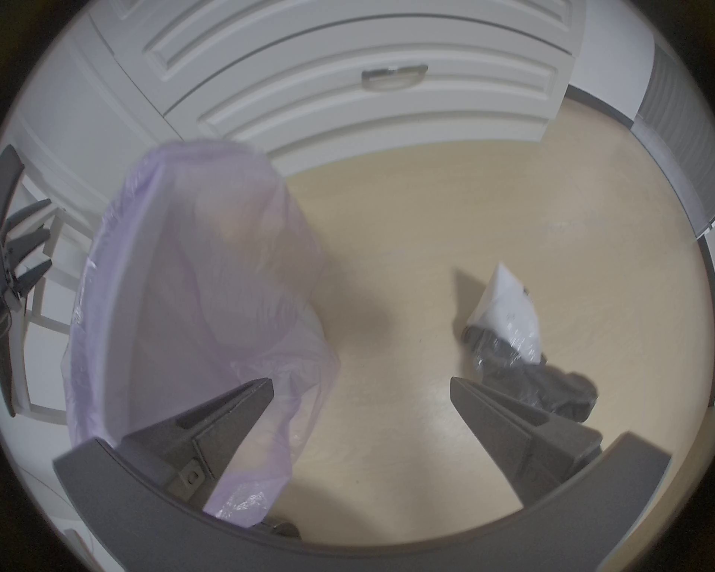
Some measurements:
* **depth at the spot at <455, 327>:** 9.1 inches
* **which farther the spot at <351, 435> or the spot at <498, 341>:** The spot at <351, 435>
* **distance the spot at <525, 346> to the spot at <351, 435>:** 8.9 inches
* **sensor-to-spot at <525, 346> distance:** 5.7 inches
